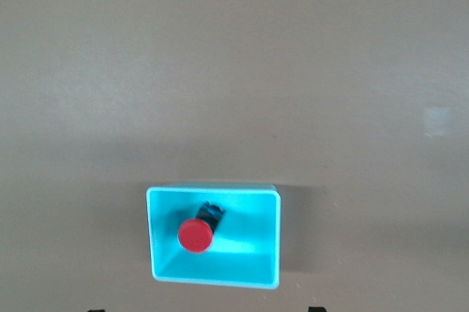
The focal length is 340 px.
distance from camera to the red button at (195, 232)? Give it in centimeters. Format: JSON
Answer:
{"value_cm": 36.0}
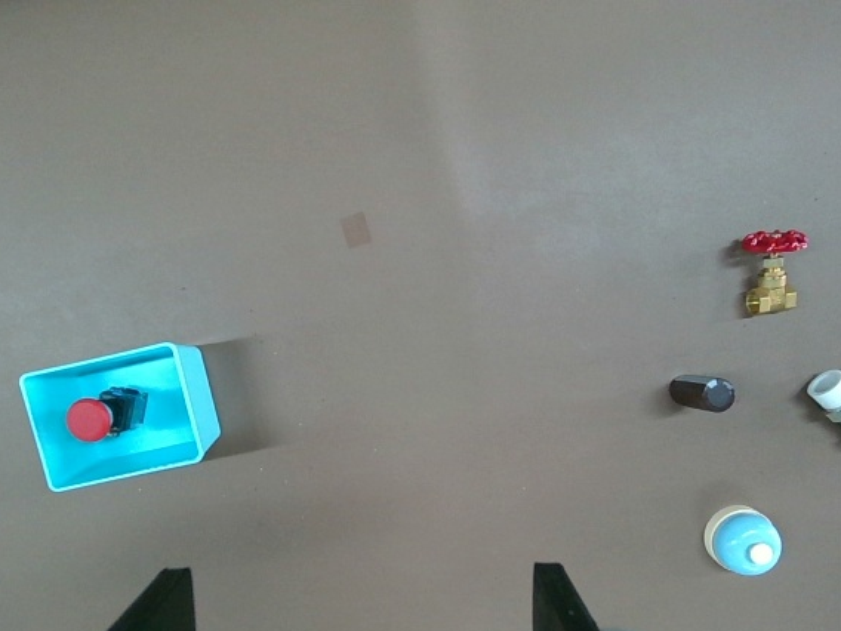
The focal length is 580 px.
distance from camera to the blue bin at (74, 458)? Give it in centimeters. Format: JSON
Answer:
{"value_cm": 53.5}
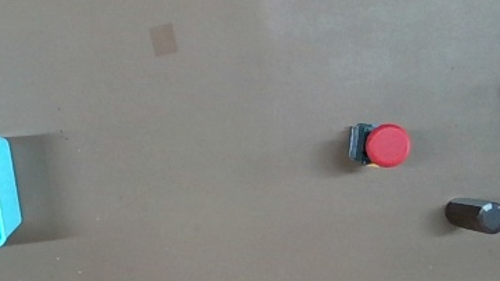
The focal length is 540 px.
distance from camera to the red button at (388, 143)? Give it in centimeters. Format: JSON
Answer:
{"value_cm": 47.2}
